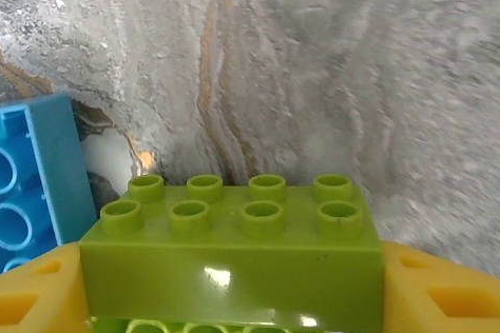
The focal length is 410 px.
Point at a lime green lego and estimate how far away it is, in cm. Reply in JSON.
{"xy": [268, 253], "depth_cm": 7.6}
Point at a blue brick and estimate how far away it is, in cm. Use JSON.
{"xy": [10, 170], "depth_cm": 10.9}
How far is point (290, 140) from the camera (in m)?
0.12
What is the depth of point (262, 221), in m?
0.08
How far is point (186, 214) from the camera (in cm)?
9.1
